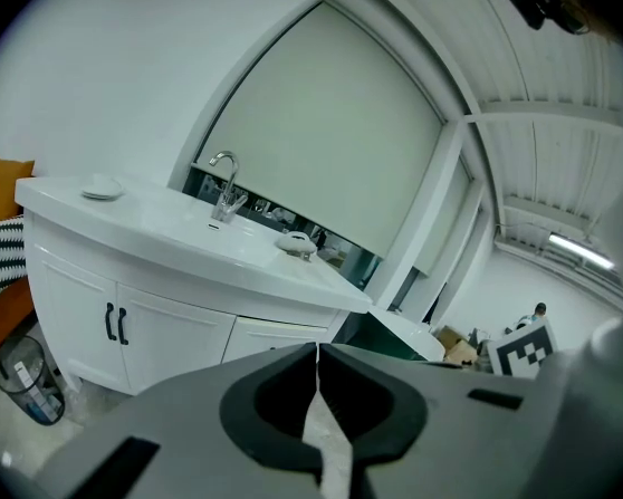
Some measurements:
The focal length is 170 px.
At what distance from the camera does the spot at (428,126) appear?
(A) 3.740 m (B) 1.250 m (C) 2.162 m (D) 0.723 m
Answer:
B
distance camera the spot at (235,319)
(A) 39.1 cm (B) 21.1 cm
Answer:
A
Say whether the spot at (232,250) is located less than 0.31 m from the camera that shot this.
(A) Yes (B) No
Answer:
B
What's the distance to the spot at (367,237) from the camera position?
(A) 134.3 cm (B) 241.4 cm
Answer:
A
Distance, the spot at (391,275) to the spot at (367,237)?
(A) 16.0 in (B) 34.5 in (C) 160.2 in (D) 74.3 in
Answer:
A
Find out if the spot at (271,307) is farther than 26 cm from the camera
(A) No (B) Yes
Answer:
B
